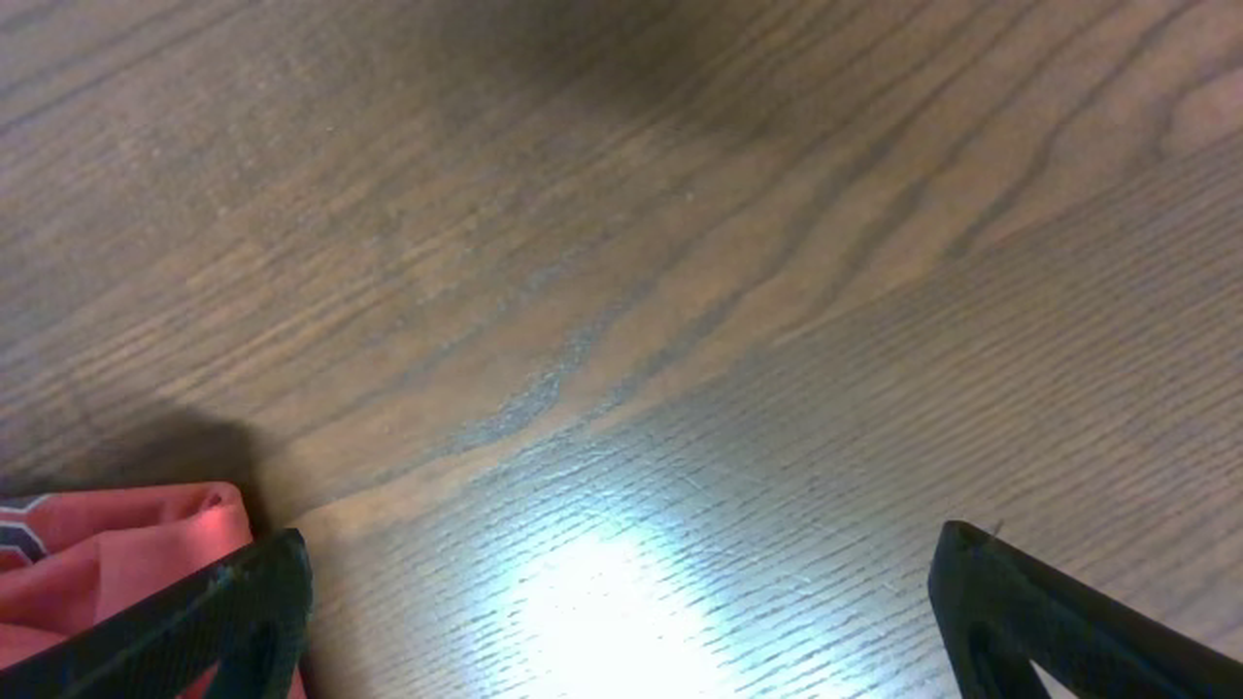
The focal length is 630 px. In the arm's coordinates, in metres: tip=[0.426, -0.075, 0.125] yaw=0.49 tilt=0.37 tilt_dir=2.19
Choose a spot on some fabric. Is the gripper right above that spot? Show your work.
Fabric: at (98, 546)
Going straight down, the gripper lands at: (636, 419)
Gap right in the image ~ -0.197 m
Gap up in the image ~ -0.048 m
Image right, in the arm's axes = (cos(yaw), sin(yaw)) = (cos(0.49), sin(0.49)) = (0.882, 0.471)
Image up, in the arm's axes = (-sin(yaw), cos(yaw)) = (-0.471, 0.882)
Move = gap right * image right + gap up * image up = -0.197 * (0.882, 0.471) + (-0.048) * (-0.471, 0.882) = (-0.151, -0.135) m
New position = tip + move = (0.426, -0.075) + (-0.151, -0.135) = (0.275, -0.210) m
Distance to move = sqrt((-0.151)**2 + (-0.135)**2) = 0.203 m
Lined up (within 0.02 m)? 0.203 >= 0.02, so no
